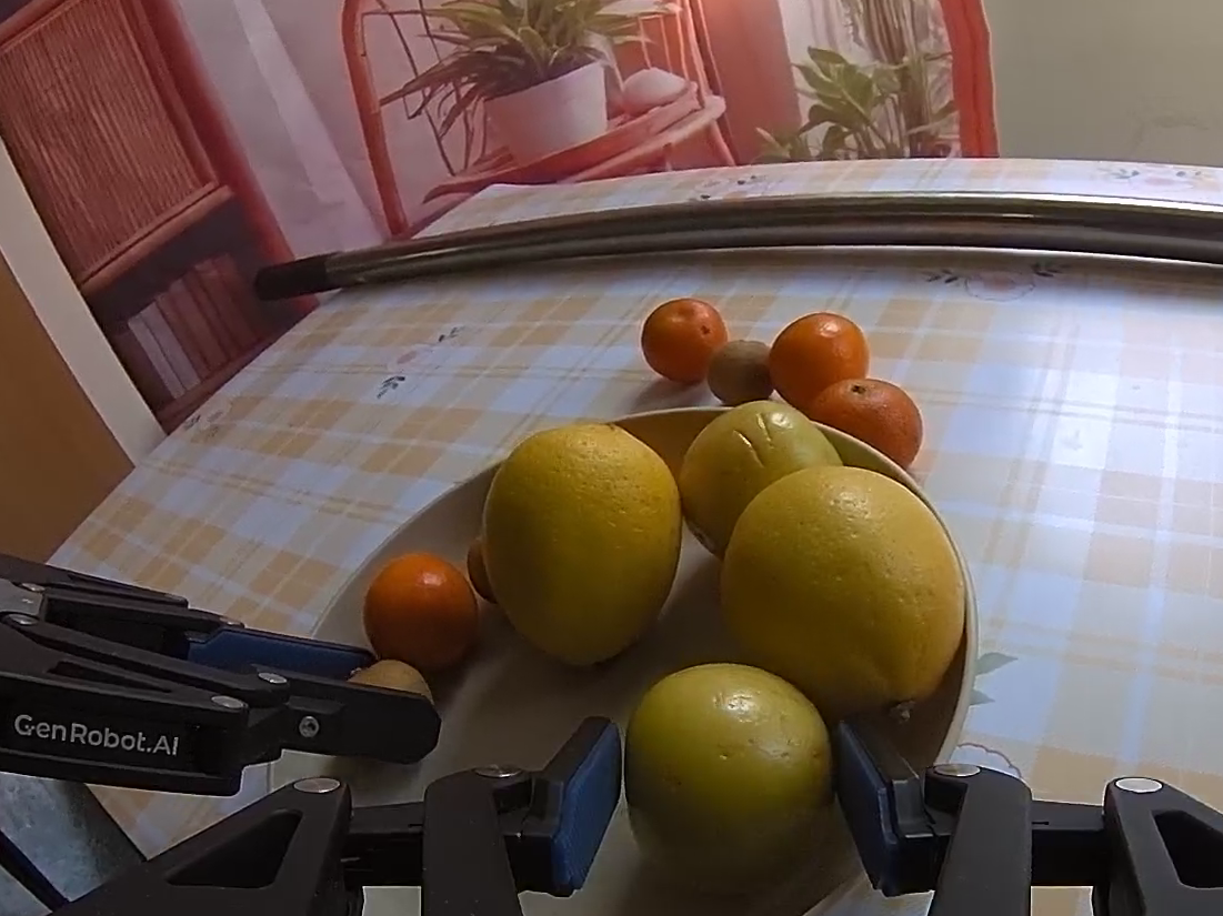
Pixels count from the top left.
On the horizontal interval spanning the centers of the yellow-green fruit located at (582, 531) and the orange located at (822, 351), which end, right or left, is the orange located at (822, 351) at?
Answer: right
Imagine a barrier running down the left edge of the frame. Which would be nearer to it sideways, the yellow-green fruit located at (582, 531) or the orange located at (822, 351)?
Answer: the yellow-green fruit
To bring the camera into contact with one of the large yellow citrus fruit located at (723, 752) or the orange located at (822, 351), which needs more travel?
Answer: the orange
